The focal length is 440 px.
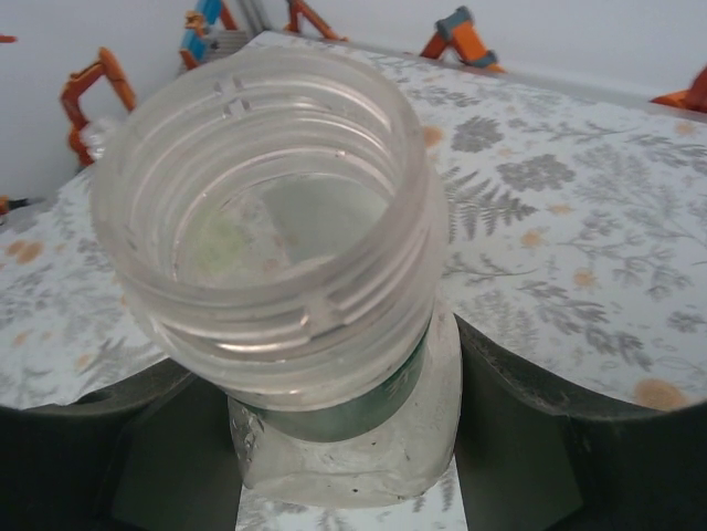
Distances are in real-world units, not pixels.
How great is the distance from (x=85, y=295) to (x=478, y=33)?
601 mm

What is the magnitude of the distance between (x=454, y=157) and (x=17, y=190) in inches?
28.03

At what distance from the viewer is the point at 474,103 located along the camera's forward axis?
1.737 feet

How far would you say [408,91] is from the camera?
0.583 metres

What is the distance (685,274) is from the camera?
338 mm

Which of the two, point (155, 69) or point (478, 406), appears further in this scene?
point (155, 69)

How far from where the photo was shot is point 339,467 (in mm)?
104

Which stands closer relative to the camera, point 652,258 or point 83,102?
point 652,258

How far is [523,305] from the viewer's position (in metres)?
0.361

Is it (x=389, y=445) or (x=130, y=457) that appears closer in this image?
(x=130, y=457)

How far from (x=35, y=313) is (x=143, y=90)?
456 mm

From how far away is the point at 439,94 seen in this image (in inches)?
22.04

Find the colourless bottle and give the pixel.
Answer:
(331, 277)

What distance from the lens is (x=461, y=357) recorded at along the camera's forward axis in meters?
0.116

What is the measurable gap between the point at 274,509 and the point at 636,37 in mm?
559

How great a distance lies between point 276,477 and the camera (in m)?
0.107

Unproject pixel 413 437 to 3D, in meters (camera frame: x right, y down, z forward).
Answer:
(0.014, 0.042, 0.105)

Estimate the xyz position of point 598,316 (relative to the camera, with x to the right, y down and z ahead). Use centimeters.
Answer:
(19.0, 4.2, 33.8)
